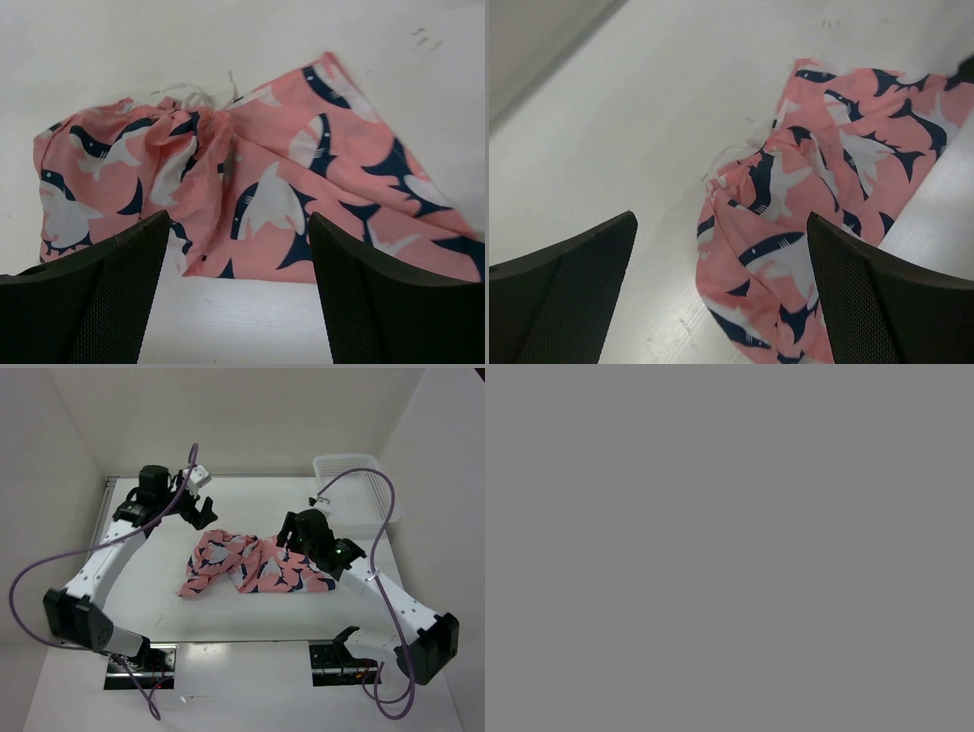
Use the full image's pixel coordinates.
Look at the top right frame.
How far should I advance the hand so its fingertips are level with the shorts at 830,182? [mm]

127 mm.

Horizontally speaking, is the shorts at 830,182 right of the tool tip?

Yes.

